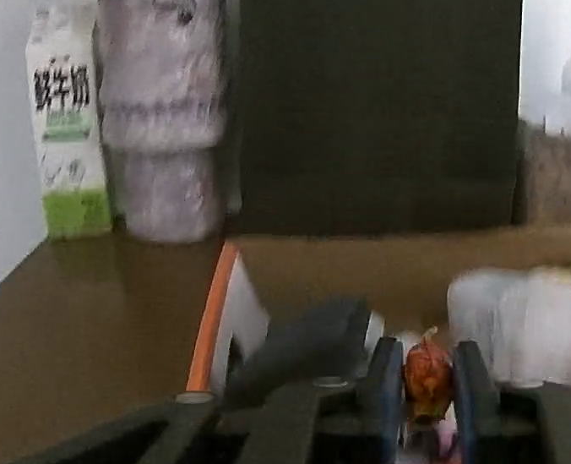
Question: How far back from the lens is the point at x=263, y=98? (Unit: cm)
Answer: 56.3 centimetres

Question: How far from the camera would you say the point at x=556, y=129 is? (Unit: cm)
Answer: 53.1 centimetres

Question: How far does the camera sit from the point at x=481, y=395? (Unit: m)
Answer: 0.100 metres

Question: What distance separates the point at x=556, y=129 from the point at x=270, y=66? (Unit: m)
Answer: 0.267 metres

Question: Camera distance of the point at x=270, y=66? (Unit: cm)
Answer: 55.2 centimetres

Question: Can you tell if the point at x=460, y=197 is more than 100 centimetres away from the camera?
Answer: Nope

